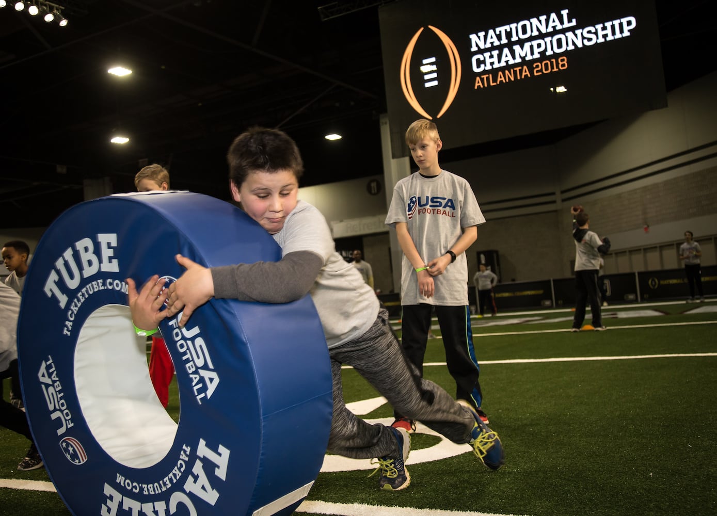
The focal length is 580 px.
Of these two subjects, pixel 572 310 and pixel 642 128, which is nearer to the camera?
pixel 572 310

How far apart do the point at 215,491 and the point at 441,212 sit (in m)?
2.14

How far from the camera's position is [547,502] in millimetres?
1940

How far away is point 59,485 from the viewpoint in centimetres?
198

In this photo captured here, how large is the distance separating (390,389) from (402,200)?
5.19ft

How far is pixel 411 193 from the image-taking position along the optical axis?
11.0 ft

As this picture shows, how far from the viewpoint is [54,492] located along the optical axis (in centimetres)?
253

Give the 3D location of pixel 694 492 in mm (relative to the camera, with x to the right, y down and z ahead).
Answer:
(1111, 774, 1926)

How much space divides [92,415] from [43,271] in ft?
1.68

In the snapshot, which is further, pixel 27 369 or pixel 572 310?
pixel 572 310

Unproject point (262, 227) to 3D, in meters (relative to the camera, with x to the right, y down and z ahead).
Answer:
(-0.29, -0.09, 1.78)

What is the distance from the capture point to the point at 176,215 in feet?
5.24

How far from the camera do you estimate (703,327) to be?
6469 millimetres

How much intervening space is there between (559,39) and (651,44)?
88 cm

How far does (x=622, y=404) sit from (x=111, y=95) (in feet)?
43.2

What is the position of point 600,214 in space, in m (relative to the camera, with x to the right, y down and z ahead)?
(7.58, -1.37, 18.30)

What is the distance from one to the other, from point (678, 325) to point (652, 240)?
1070 centimetres

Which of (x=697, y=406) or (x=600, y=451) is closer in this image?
(x=600, y=451)

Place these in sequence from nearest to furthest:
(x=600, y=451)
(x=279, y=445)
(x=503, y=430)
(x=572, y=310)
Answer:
(x=279, y=445) → (x=600, y=451) → (x=503, y=430) → (x=572, y=310)

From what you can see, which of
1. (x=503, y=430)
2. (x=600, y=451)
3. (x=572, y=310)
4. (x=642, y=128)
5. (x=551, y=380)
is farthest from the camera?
(x=642, y=128)

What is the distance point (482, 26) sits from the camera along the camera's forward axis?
641 centimetres

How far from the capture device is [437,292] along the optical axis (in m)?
3.17

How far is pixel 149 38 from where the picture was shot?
1081 centimetres
